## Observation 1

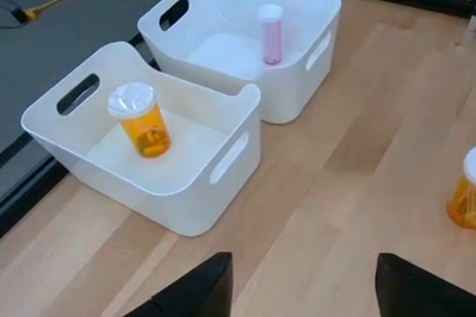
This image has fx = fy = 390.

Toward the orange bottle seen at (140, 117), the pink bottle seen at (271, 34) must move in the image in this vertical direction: down.
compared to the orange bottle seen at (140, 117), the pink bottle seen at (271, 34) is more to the right in this shot.
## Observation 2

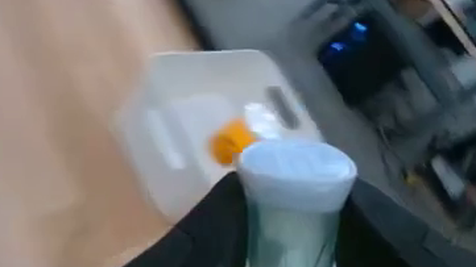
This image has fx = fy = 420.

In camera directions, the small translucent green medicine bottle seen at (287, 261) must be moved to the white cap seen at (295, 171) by 1mm right, 19mm up and 2mm back.
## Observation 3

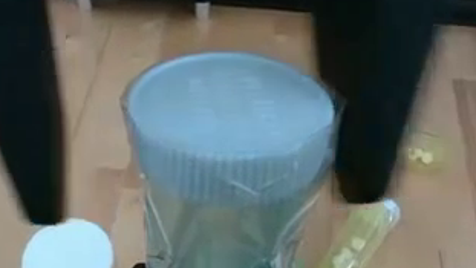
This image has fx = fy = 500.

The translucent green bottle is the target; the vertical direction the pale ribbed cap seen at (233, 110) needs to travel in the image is down.
